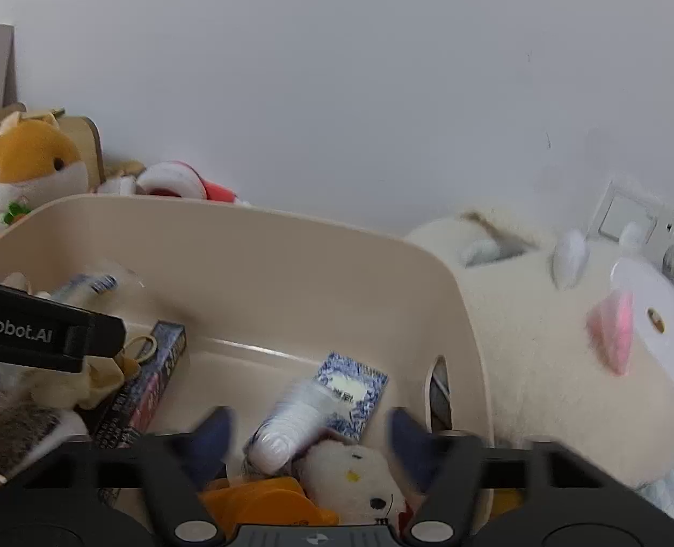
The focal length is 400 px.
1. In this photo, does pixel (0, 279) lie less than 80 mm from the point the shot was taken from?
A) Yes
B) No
B
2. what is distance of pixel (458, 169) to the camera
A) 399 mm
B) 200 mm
A
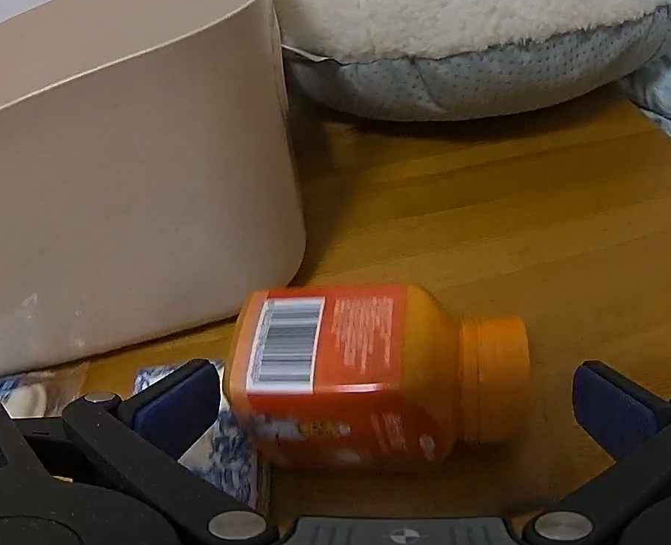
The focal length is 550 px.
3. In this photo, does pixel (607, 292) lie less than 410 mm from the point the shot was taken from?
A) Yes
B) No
A
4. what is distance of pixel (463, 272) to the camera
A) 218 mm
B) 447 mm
A
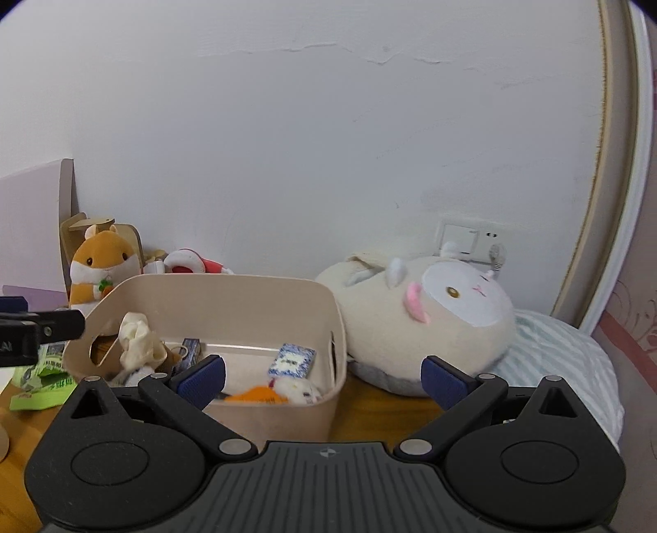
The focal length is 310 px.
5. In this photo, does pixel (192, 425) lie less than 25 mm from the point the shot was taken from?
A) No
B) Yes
A
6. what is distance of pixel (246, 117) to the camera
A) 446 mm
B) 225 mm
A
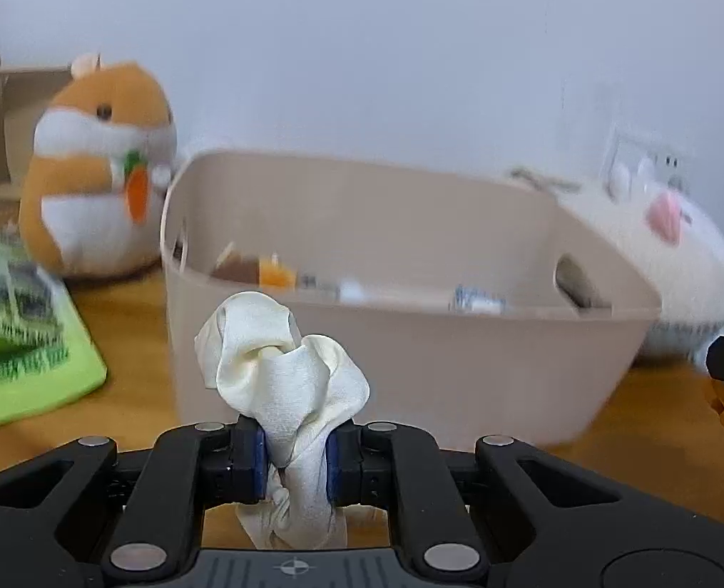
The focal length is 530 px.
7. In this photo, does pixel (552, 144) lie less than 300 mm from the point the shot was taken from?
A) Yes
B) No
B
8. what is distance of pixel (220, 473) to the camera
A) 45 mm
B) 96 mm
B
